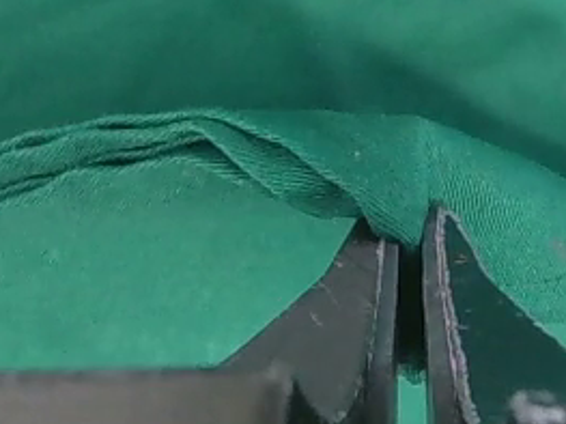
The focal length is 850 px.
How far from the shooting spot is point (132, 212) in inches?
9.37

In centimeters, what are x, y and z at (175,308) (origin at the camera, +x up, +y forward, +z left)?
(-2.7, 25.1, 2.9)

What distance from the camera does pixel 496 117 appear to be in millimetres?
245

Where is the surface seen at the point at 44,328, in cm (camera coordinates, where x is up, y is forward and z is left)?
(-3.2, 25.5, 6.6)

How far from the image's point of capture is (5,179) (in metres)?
0.234

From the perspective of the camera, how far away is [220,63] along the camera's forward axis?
0.233m

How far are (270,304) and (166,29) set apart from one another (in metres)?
0.082

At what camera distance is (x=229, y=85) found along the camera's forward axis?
23.6 cm

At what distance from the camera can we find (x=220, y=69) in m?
0.233

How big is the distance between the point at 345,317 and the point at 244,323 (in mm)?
159

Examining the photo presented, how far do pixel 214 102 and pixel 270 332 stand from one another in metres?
0.153

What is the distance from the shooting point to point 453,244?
12.0 cm

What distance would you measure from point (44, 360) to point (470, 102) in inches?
5.62

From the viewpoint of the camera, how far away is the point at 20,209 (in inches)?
9.34

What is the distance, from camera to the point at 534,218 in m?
0.205

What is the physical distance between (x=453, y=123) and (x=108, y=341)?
0.117m

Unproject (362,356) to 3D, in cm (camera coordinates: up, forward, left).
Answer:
(-1.4, 8.4, -0.8)

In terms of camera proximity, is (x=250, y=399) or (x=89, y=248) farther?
(x=89, y=248)

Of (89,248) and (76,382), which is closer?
(76,382)

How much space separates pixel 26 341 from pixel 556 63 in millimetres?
171
